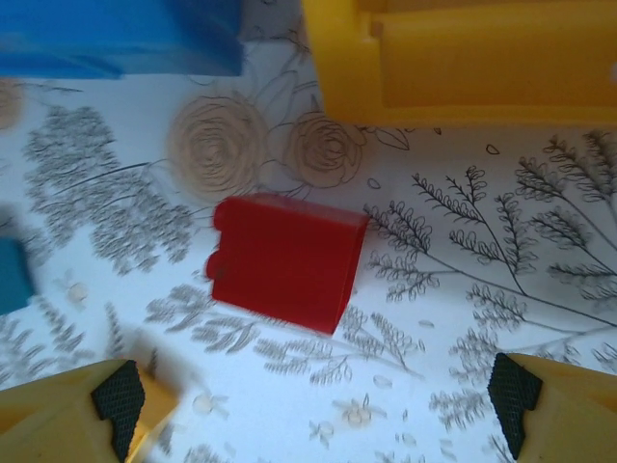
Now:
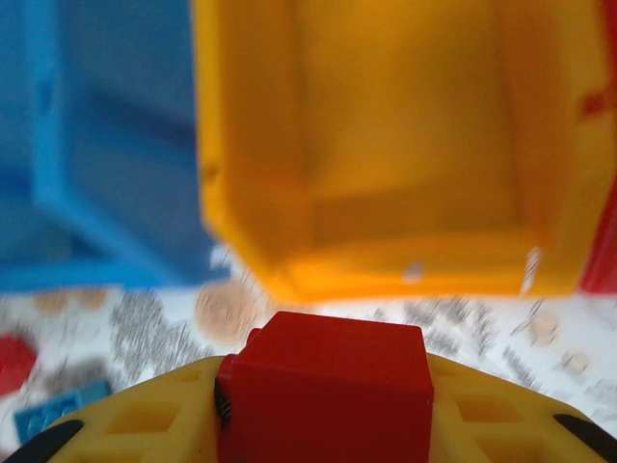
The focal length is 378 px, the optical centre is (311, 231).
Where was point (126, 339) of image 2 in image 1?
[51, 182]
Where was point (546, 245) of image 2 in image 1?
out of view
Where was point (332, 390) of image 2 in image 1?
moved
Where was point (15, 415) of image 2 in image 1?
out of view
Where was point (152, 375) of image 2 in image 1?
[89, 239]
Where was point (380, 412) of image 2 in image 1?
on the gripper
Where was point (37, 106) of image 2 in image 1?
out of view
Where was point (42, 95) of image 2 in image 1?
out of view
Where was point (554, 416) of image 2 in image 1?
on the gripper
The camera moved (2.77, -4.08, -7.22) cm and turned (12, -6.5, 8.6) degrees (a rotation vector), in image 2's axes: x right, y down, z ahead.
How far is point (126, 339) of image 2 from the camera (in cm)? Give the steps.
Match in image 1: (51, 182)
Lens distortion: small
With the camera's turn undone = (51, 182) rotated by (-12, 6.5, -8.6) degrees = (110, 296)
Parallax in y = 296 - 339 = -43 px
Pixels from centre = 296 - 231 = 65 px
Depth = (focal length * move down - pixels from centre * move ahead) / parallax = (378 * (-4.08) - 65 * (-7.22)) / (-43) = (-1542.24 - (-469.3)) / (-43) = -1072.94 / (-43) = 25.0 cm
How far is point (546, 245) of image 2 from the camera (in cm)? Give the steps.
Match in image 1: out of view, so can't triangulate
Estimated depth: about 12.5 cm
